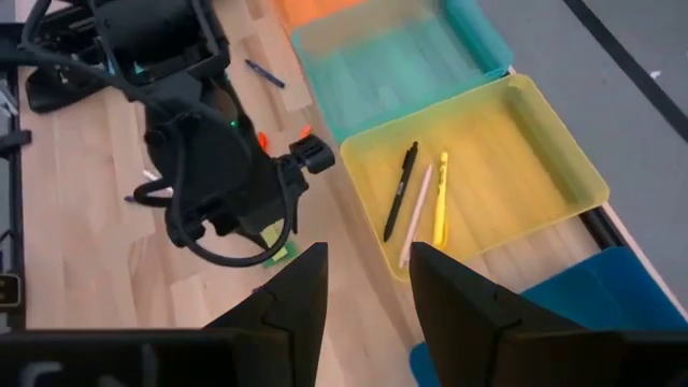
The separation between the fingertips and the yellow bin at (538, 141) measures 0.43m.
The separation between the fingertips and the dark pen at (401, 189) measures 0.36m.
